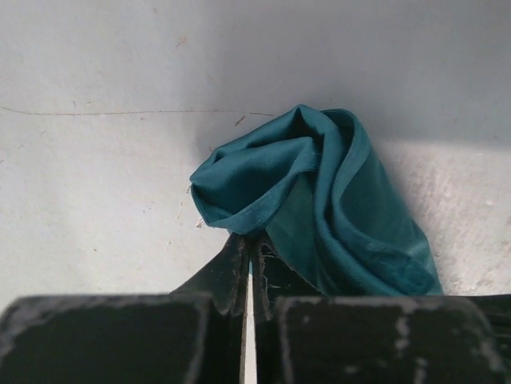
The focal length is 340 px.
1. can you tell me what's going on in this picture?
a dark gripper is right by a crumpled teal cloth lying on a pale, marked surface.
2. Where does the napkin at x=331, y=200 sit, left or right, with respect to the gripper?
right
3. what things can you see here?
teal cloth, black gripper, pale surface
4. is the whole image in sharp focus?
no, the gripper parts along the bottom edge look blurry while the middle is clearer.
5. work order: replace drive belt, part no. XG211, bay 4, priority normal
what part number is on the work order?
the part number is XG211.
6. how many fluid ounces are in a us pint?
there are 16 us fluid ounces in a us pint.
